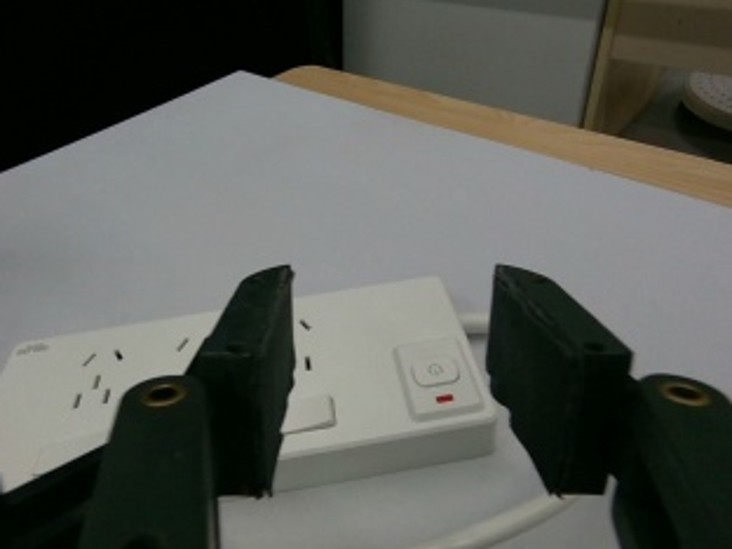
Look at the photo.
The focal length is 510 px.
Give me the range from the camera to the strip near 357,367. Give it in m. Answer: Looks like 0.216 m.
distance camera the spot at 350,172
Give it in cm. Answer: Estimated at 38.6 cm.
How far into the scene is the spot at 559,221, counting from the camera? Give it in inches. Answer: 12.7 in.
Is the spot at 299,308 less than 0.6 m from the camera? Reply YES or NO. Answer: YES
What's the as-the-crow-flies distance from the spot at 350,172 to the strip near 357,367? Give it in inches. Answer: That's roughly 8.1 in.
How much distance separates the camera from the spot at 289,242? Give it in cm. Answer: Close to 32.7 cm.
